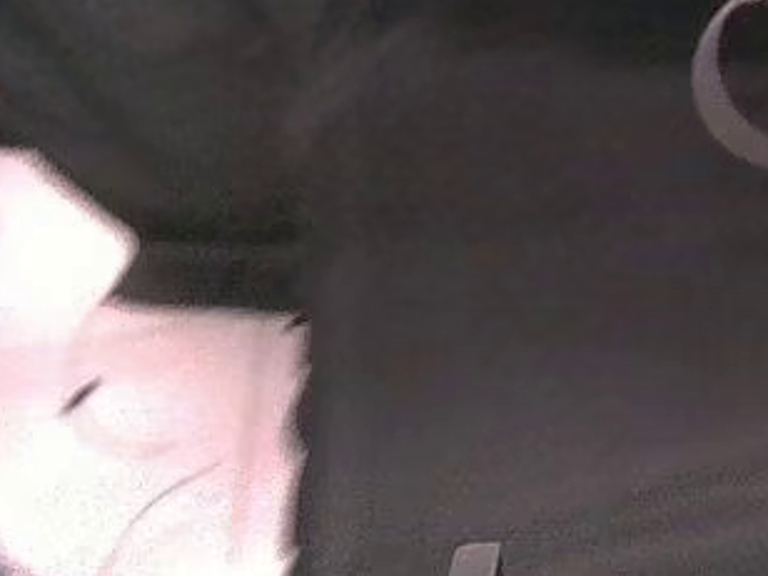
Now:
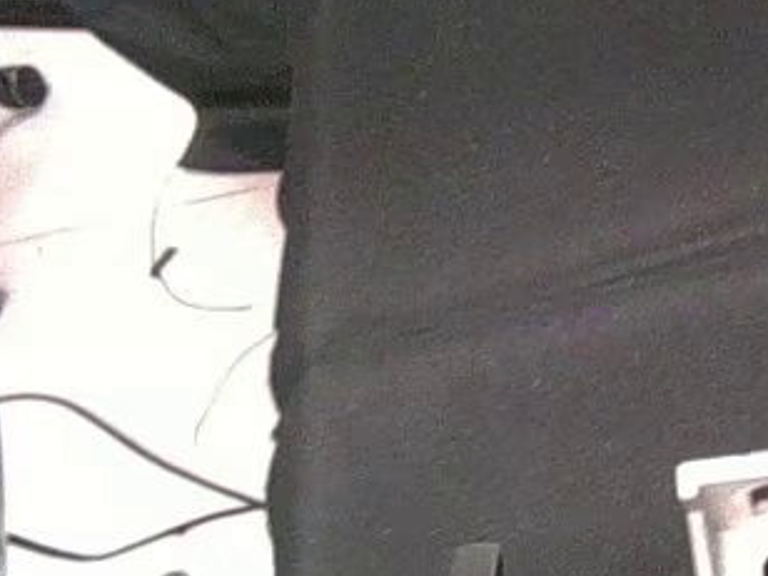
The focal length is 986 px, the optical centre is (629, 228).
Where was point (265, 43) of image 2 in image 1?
[211, 191]
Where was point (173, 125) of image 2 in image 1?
[101, 254]
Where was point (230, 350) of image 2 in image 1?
[144, 492]
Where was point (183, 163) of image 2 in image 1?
[110, 295]
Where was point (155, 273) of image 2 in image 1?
[70, 408]
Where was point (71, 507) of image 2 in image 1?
out of view
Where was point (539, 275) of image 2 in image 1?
[525, 525]
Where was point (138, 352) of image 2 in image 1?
[41, 492]
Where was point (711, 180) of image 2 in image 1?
[671, 450]
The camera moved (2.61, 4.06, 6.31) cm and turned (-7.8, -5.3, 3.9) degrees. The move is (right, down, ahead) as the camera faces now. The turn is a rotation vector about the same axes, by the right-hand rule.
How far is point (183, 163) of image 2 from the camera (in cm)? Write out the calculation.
Same point in image 1: (110, 295)
Lens distortion: small
Corrected for the turn = (110, 295) rotated by (7.8, 5.3, -3.9) degrees = (223, 191)
Disparity in x = 223 - 183 = 40 px
Pixels from centre = 223 - 629 = -406 px
Depth = (focal length · move right - pixels from centre · move ahead) / disparity = (986 · 2.61 - (-406) · 6.31) / 40 = (2573.46 - (-2561.86)) / 40 = 5135.32 / 40 = 128.4 cm
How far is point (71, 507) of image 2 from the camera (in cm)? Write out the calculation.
Same point in image 1: out of view, so can't triangulate
Estimated depth ≈ 107.5 cm
